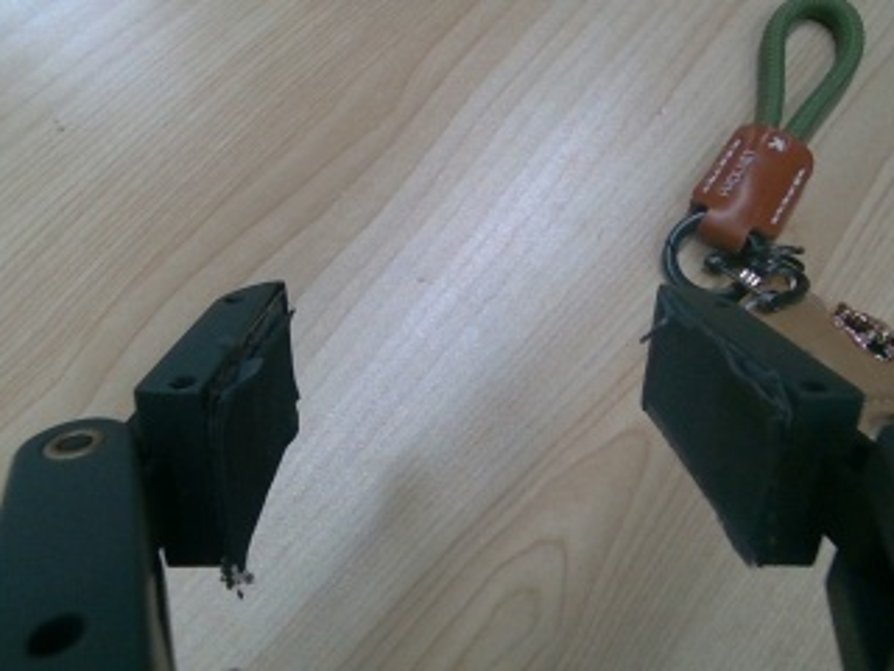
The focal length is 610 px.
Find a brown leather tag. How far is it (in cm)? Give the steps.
Pixel: (747, 191)
Endpoints: (711, 169), (791, 209)
Size in the image = √((791 - 711)² + (209 - 169)²) = 89 px
True size ≈ 2.5 cm
Distance = focal length × true size / size in the image = 610 × 2.5 / 89 = 17.1 cm
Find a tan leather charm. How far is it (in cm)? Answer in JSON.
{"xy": [884, 362], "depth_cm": 15.6}
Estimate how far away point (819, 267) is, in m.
0.178
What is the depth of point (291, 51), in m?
0.214
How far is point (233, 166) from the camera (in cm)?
19.9
